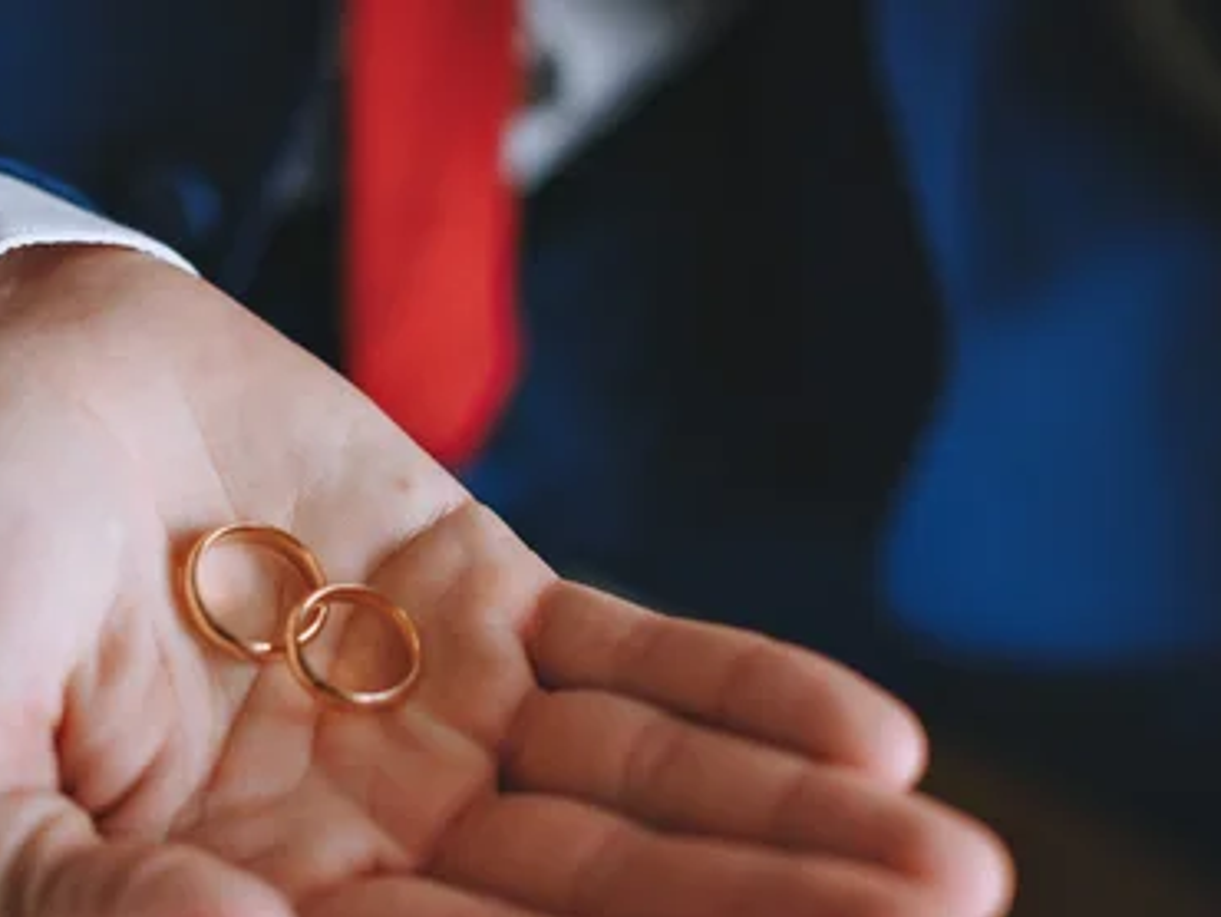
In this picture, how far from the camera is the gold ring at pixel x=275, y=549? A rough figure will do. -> about 467 millimeters
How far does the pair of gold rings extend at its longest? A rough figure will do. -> about 39 millimeters
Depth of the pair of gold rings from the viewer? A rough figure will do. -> about 459 millimeters
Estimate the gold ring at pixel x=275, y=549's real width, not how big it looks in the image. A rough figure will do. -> about 22 millimeters
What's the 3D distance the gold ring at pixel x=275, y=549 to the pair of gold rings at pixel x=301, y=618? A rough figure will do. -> about 14 millimeters
